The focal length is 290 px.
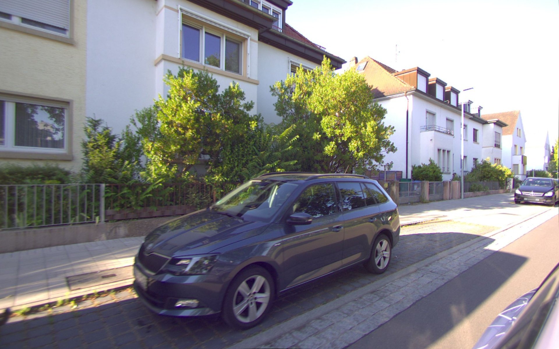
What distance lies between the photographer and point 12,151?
7.20 metres

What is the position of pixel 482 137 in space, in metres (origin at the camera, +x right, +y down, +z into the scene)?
(22.76, -3.60, 31.84)

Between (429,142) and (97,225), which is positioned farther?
(429,142)

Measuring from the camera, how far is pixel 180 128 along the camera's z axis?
675 centimetres

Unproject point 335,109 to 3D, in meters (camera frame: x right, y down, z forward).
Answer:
(2.18, -2.17, 10.57)

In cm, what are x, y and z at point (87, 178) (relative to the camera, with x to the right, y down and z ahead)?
(-428, 16, 658)

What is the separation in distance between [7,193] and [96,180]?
1.72 meters

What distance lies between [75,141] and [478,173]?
29242 mm

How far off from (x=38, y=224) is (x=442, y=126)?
2713cm

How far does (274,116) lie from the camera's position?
41.0ft

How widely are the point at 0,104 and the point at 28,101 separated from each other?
65 centimetres

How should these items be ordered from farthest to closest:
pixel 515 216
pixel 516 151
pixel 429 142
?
1. pixel 516 151
2. pixel 429 142
3. pixel 515 216

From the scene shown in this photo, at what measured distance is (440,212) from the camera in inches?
438

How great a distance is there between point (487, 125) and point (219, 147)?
35.2 m

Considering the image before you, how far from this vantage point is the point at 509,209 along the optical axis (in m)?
13.0

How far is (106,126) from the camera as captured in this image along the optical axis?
7231 millimetres

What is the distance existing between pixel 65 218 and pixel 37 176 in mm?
1043

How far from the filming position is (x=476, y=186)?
814 inches

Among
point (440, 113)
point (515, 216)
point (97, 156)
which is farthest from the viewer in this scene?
point (440, 113)

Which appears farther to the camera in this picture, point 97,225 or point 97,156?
point 97,156

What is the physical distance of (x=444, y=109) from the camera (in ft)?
81.5

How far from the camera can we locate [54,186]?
17.6ft

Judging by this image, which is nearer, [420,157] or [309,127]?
[309,127]
